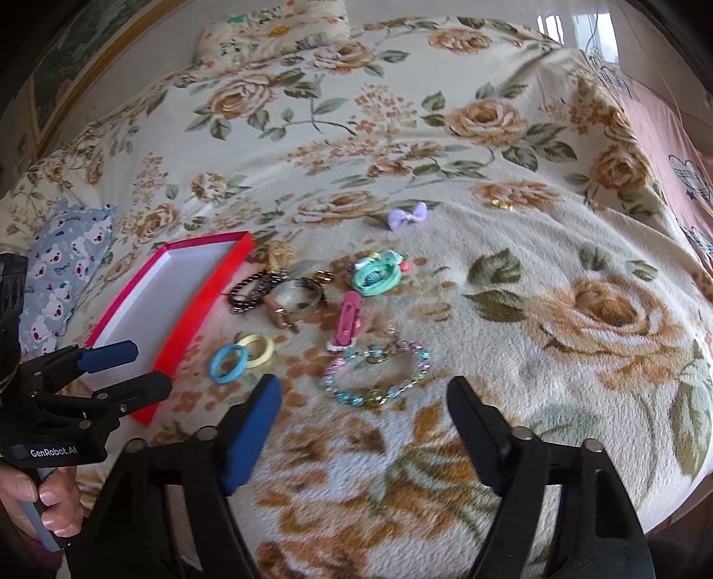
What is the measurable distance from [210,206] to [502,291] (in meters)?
0.602

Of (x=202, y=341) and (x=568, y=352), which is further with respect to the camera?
(x=202, y=341)

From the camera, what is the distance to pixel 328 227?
0.344m

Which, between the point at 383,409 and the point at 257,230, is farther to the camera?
the point at 257,230

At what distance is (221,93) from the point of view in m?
0.439

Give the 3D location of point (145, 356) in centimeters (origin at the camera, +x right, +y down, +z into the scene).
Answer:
(-24.6, 5.7, 23.7)

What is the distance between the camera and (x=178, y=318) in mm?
274

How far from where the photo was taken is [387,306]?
0.732ft

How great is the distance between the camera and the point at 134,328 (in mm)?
279

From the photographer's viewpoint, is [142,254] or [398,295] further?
[142,254]

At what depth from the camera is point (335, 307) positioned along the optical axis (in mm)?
238

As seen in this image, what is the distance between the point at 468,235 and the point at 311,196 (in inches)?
10.95

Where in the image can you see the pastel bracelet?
(379, 370)

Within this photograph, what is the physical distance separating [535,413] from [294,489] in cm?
14.3

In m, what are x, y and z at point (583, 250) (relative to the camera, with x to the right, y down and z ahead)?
(0.232, -0.058, 0.214)

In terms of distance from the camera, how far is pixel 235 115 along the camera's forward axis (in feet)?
1.548

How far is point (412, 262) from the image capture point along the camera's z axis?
25.9 cm

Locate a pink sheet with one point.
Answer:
[660,116]

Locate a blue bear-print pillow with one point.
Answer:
(63, 272)

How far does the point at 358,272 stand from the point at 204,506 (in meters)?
0.217
